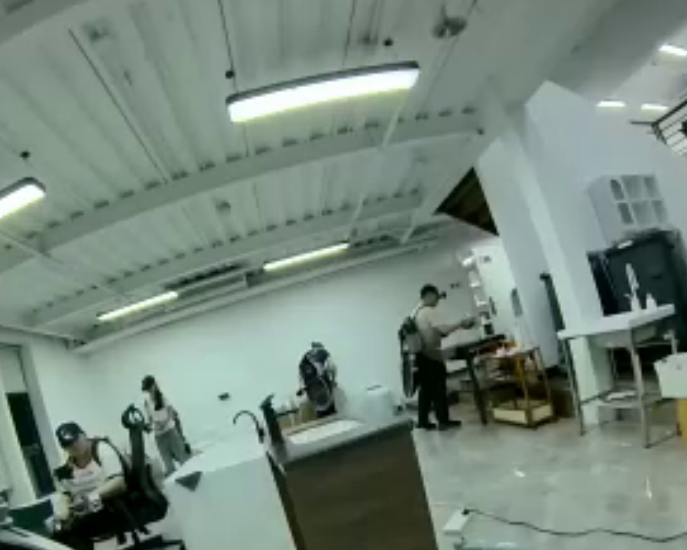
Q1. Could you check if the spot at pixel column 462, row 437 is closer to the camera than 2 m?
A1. no

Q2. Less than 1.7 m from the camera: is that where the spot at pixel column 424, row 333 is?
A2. no

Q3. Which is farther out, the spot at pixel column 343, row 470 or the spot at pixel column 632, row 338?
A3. the spot at pixel column 632, row 338

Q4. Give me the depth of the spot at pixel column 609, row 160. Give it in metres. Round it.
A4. 4.1 m

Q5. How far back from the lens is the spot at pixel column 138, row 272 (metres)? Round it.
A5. 4.2 m

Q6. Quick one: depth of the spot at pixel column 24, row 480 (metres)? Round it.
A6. 2.9 m

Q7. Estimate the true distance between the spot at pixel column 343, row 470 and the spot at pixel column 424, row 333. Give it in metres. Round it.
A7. 2.9 m

